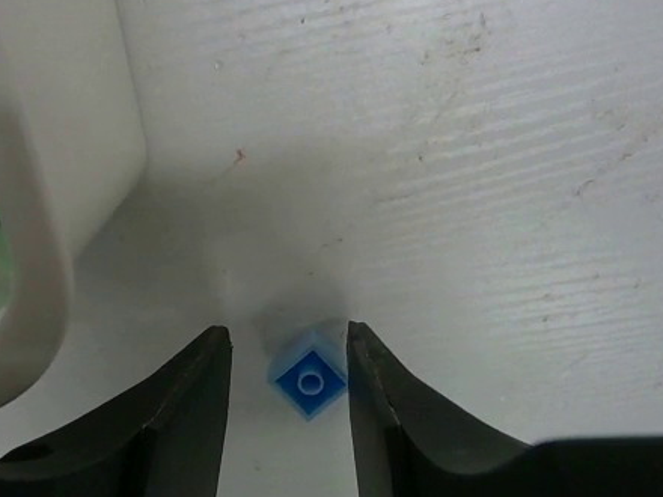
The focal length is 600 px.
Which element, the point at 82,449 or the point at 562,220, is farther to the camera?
the point at 562,220

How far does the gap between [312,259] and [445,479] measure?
111mm

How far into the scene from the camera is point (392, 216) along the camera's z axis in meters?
0.149

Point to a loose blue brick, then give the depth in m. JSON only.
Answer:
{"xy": [306, 383], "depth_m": 0.151}

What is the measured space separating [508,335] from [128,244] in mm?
101

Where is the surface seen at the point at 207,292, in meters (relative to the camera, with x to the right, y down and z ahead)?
(-0.032, 0.011, 0.151)

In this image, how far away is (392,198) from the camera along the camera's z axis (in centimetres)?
14.8

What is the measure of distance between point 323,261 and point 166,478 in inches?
3.10

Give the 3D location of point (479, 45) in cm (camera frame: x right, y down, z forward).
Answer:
(3.4, -4.7, 14.0)

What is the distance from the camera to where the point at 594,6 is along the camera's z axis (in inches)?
5.49

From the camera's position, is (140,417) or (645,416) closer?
(140,417)

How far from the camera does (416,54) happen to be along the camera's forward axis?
0.458ft

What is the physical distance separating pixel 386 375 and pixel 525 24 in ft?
0.291

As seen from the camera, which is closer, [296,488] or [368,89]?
[368,89]

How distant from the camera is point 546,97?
14.4cm

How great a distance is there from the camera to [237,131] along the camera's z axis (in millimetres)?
141

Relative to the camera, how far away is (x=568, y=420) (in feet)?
0.546

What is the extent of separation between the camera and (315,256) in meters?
0.150
